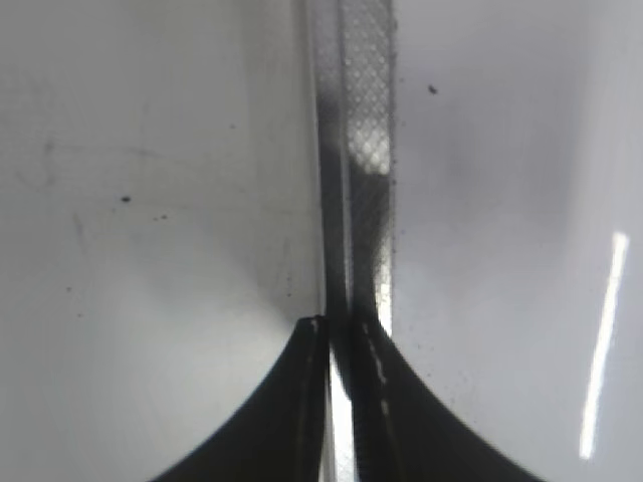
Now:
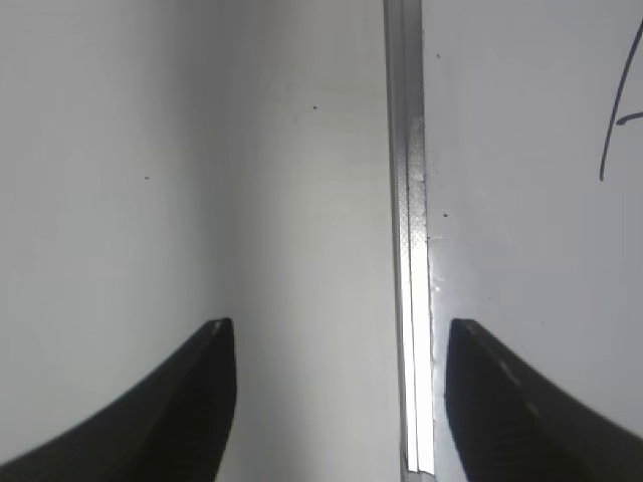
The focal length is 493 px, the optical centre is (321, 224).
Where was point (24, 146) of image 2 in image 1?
out of view
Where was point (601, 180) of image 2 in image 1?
out of view
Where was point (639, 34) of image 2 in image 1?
out of view
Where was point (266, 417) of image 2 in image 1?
out of view
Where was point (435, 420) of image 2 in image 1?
out of view
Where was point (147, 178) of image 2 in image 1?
out of view
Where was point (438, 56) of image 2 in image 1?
[452, 43]
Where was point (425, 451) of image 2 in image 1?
out of view
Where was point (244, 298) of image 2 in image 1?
out of view
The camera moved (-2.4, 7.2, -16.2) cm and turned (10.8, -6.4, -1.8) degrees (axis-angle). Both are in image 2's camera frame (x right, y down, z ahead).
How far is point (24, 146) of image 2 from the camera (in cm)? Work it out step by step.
Same point in image 1: out of view, so can't triangulate
Depth ~ 27.9 cm
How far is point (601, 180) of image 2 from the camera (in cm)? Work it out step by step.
Same point in image 1: out of view, so can't triangulate
Depth ~ 26.4 cm
